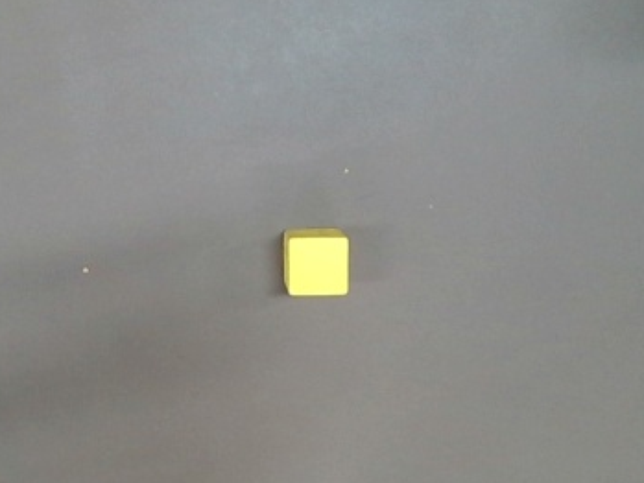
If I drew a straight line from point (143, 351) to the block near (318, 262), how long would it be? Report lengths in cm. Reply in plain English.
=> Looks like 18.5 cm.
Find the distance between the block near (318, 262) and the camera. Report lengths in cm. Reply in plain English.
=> 60.0 cm.
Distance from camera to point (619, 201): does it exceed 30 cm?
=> Yes.
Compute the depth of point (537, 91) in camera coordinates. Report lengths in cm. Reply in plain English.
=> Roughly 64.8 cm.
